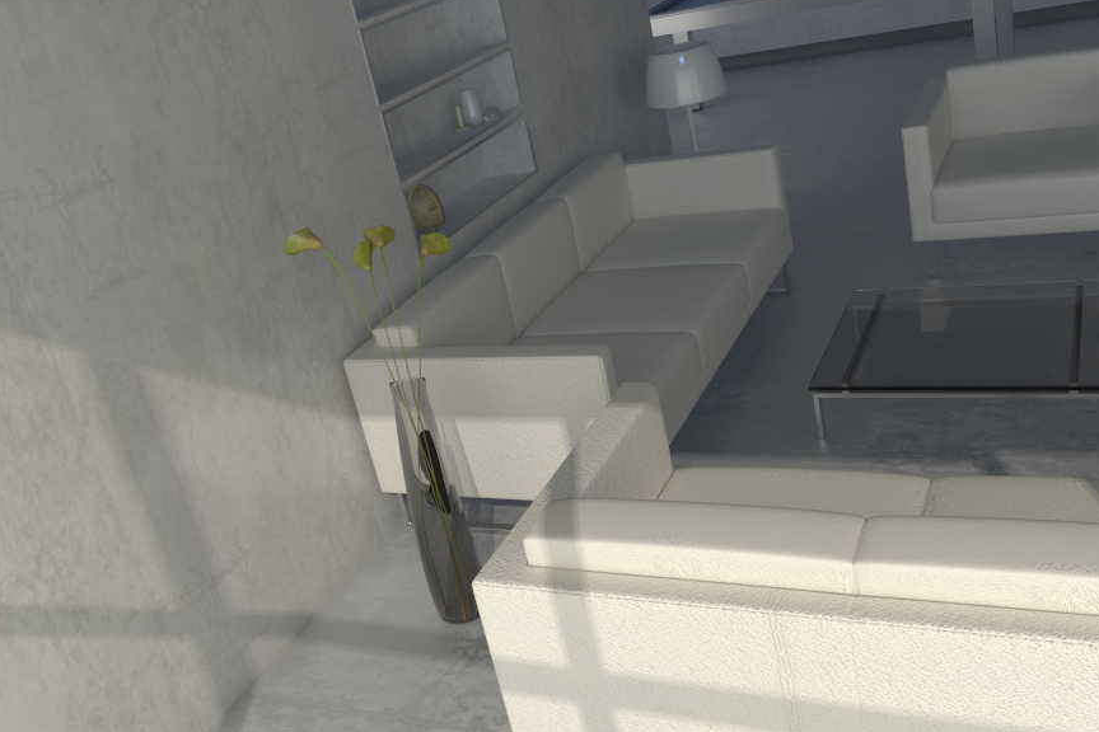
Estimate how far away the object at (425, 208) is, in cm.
384.9
